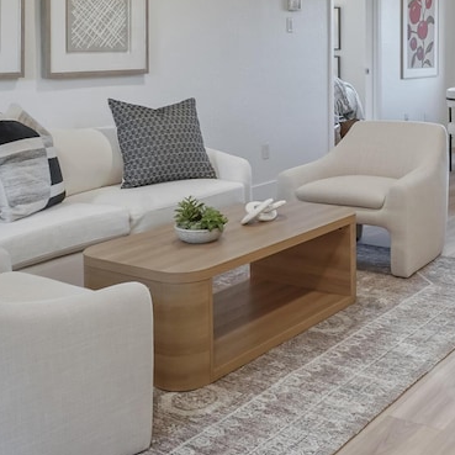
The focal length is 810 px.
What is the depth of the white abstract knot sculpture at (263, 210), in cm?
361.1
